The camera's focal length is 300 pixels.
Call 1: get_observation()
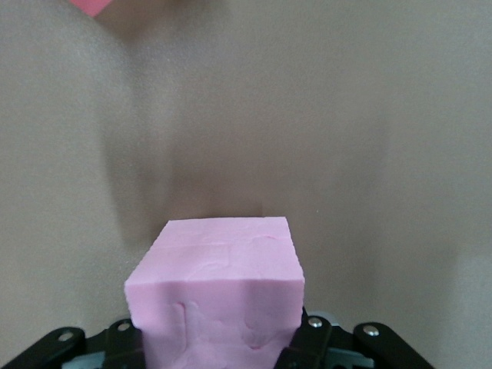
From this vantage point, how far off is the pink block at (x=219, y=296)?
Approx. 10.1 cm.

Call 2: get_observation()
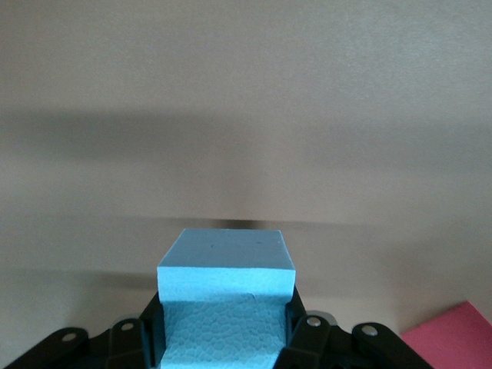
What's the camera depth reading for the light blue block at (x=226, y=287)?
Approx. 12.6 cm.

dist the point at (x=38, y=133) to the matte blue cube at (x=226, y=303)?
Approx. 16.7 cm.

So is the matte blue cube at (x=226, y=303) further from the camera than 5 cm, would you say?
Yes.

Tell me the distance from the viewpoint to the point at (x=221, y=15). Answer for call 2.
Approx. 16.9 cm.

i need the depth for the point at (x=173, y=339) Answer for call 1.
Approx. 10.4 cm.

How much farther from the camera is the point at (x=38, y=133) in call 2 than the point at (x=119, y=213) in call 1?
4.1 cm.

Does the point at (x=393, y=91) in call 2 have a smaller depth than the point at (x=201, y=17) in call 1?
No.

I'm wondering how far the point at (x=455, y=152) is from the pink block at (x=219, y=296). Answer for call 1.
Approx. 15.3 cm.

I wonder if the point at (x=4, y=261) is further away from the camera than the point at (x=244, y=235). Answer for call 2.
Yes.

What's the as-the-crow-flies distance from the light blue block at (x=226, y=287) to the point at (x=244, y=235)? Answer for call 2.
Approx. 4.7 cm.

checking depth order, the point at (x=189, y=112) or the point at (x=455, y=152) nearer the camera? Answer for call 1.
The point at (x=189, y=112).

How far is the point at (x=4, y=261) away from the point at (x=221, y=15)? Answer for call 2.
Approx. 23.4 cm.

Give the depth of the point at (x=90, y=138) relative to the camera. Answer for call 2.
Approx. 19.2 cm.

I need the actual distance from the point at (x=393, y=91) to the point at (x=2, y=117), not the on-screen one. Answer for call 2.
Approx. 24.7 cm.

